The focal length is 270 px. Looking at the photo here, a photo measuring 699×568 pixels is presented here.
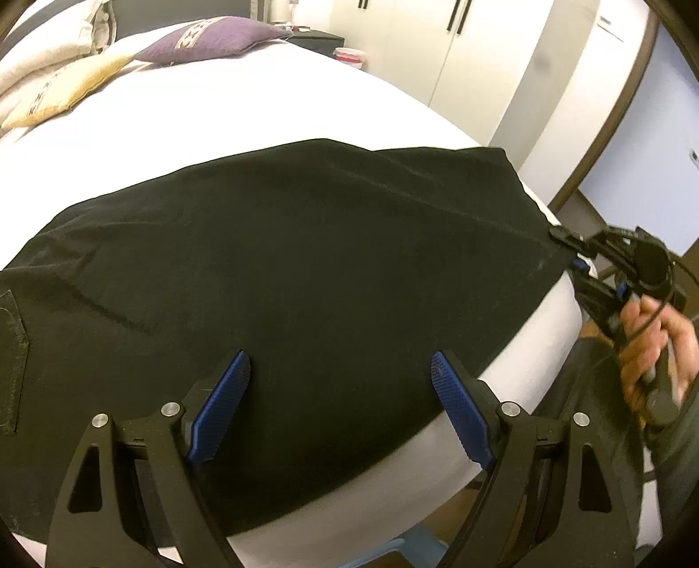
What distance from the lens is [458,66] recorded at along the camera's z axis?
3.255 ft

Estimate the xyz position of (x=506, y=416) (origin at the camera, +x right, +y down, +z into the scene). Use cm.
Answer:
(4.9, 4.0, 6.8)

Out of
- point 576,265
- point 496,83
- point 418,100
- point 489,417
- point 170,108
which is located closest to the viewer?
point 489,417

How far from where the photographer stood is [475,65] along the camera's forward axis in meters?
0.92

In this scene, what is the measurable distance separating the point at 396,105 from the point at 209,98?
14.14 inches

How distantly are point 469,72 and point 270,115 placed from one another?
4.025ft

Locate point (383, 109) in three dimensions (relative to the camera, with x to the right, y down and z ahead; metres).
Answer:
(0.064, -0.320, 0.433)

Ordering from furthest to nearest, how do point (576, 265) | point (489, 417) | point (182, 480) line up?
point (576, 265), point (489, 417), point (182, 480)

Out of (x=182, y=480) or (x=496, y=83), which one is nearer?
(x=182, y=480)

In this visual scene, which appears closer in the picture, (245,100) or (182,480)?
(182,480)

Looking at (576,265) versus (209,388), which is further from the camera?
(576,265)

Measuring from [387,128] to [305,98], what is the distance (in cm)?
16.8

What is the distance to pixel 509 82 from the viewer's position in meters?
0.84

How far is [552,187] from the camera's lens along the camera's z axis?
127.9cm

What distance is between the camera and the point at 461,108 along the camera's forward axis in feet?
3.70

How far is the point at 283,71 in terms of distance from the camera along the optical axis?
51.3cm

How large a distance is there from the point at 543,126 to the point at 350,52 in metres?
1.32

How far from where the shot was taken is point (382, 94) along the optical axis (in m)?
0.49

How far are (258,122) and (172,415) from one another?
0.40m

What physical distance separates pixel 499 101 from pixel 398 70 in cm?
70.5

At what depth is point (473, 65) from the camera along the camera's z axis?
0.93m

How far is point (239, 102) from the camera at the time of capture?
37.3 cm

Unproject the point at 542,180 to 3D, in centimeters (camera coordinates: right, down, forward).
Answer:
(119.7, -63.7, 131.2)
